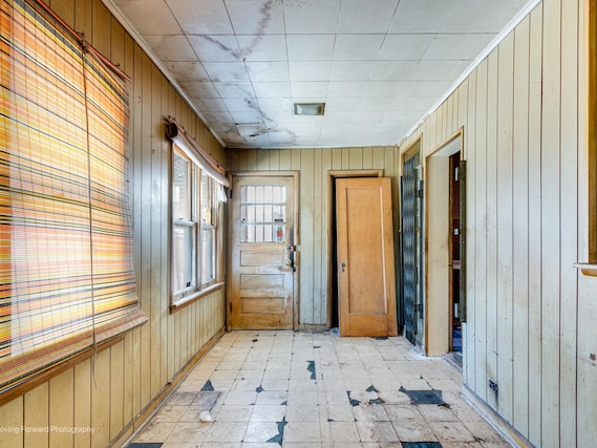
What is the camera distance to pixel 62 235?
4.57ft

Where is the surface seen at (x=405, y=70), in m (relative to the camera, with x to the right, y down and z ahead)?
(0.81, -1.15, 2.42)

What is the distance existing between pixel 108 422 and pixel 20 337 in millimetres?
901

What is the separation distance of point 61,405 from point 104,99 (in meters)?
1.44

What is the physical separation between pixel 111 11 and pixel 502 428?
3314 mm

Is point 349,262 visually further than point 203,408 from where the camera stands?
Yes

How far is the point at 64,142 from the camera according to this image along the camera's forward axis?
1414mm

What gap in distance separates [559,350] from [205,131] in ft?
11.5

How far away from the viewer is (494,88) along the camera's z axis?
2066 millimetres

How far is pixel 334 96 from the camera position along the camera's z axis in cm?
288

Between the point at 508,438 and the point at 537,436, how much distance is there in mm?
319

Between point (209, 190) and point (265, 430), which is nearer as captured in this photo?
point (265, 430)

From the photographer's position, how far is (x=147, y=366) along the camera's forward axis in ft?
7.39

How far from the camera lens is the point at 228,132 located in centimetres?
393

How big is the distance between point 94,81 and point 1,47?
0.52m

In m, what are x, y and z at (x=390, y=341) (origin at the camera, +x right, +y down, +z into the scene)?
(1.11, 1.41, 3.89)

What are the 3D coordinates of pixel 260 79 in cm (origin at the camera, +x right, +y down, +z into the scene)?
(-29, -114, 260)

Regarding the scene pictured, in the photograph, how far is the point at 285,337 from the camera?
4.15m

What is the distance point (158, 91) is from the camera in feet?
8.06

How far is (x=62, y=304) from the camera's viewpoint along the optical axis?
4.54 ft

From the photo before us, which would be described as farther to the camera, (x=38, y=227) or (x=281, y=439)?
(x=281, y=439)

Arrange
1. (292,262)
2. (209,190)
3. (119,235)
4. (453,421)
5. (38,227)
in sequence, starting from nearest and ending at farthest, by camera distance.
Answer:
(38,227) → (119,235) → (453,421) → (209,190) → (292,262)

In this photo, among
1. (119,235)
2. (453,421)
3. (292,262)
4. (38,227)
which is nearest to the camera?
(38,227)
